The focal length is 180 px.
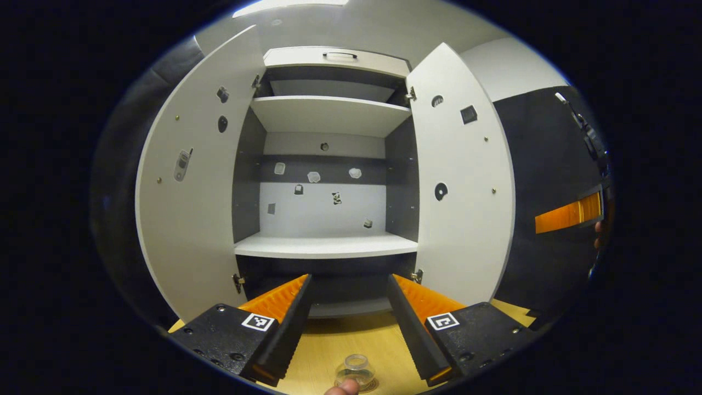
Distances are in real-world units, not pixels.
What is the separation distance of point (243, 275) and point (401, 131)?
2.339ft

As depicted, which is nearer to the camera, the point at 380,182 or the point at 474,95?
the point at 474,95

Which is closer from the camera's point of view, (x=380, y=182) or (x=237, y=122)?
(x=237, y=122)

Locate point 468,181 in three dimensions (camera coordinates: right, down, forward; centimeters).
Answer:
(22.1, -3.9, 27.1)

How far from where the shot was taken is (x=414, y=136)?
479mm

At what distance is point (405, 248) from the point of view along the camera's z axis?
420 millimetres

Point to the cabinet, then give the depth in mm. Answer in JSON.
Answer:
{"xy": [329, 164], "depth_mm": 674}

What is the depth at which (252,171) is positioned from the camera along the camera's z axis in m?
0.513

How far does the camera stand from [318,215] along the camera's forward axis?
2.173 feet

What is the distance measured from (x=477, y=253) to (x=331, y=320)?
0.512 meters

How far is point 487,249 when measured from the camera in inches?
8.54

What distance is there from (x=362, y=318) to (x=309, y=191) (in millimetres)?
569

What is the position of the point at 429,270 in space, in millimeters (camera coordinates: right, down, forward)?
(194, 193, 365)

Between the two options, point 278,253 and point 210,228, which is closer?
point 210,228

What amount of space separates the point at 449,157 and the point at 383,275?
1.800 feet

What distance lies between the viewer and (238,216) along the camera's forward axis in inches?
16.37

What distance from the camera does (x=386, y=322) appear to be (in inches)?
17.63

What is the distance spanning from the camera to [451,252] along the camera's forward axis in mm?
303

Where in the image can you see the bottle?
(355,371)
